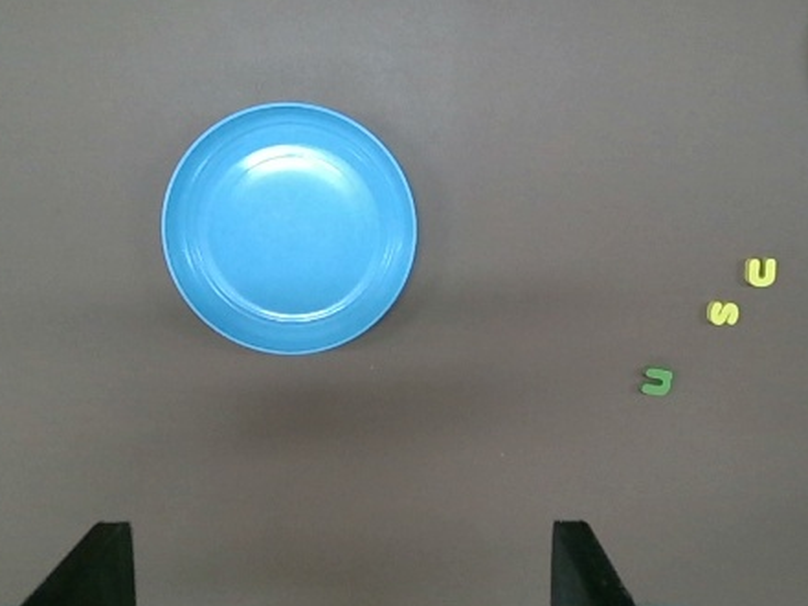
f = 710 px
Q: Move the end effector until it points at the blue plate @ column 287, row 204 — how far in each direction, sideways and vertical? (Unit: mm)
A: Left 72 mm; up 76 mm.
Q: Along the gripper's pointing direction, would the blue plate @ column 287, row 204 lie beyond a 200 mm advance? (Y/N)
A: Y.
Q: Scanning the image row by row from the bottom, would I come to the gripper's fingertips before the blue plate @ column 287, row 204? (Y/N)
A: Y.
